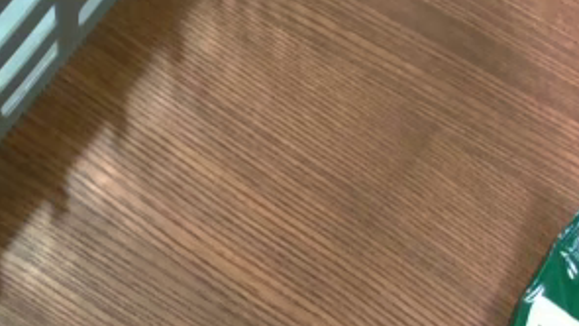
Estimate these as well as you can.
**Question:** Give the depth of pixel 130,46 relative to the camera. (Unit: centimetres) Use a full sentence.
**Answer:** In camera coordinates, pixel 130,46 has a depth of 24.3 centimetres.

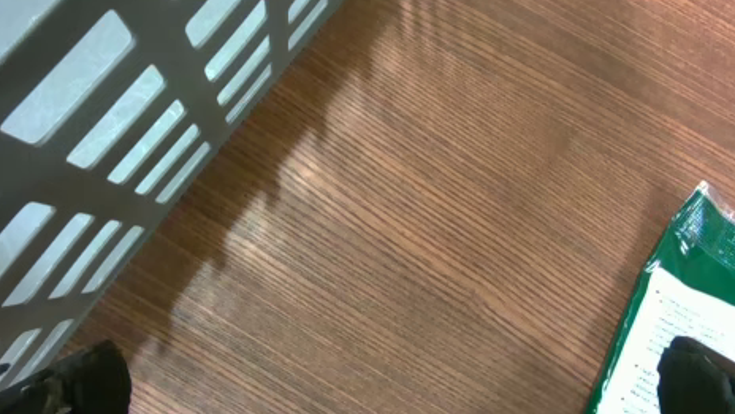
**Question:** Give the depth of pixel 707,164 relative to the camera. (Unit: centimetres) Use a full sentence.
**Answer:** In camera coordinates, pixel 707,164 has a depth of 24.2 centimetres.

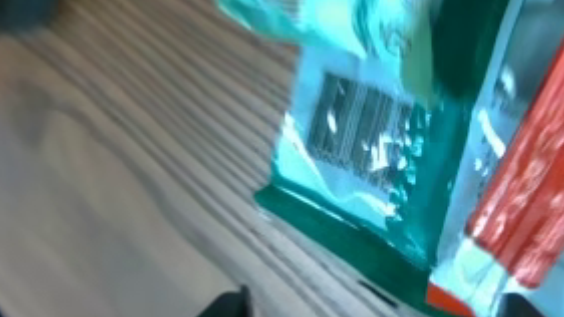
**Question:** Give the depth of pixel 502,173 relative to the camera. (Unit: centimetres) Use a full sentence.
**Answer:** In camera coordinates, pixel 502,173 has a depth of 16.8 centimetres.

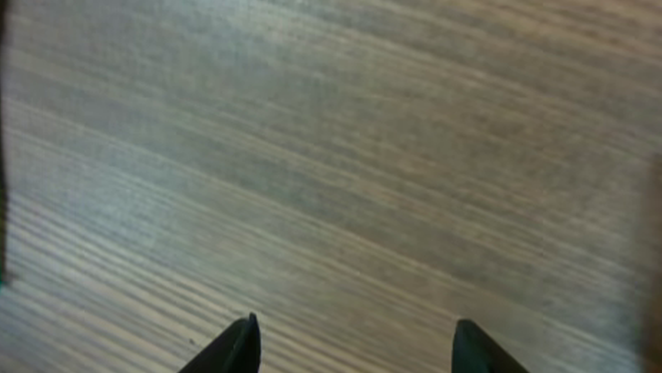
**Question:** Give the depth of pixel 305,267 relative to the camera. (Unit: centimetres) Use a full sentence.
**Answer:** In camera coordinates, pixel 305,267 has a depth of 17.1 centimetres.

